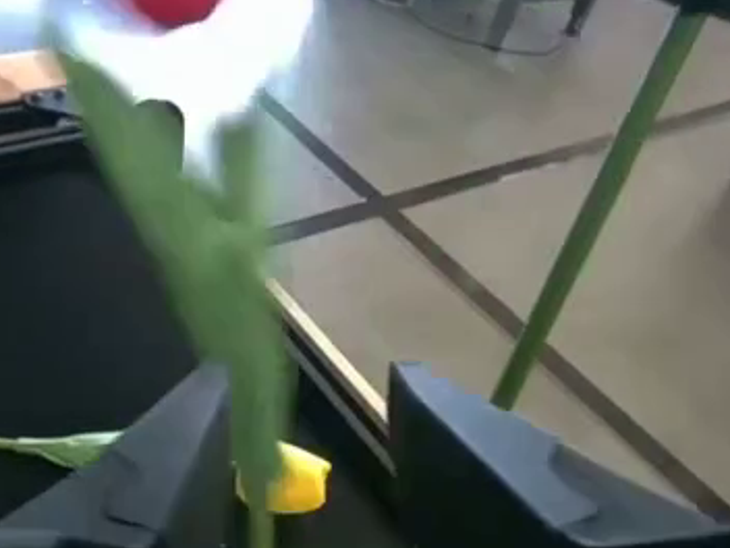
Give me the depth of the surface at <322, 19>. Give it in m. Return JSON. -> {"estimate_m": 2.949}
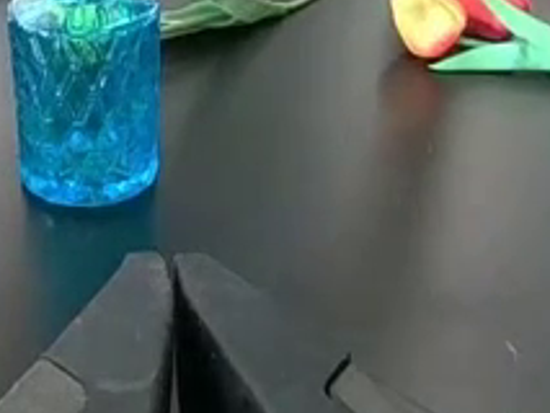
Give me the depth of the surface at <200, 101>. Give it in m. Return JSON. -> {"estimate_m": 0.442}
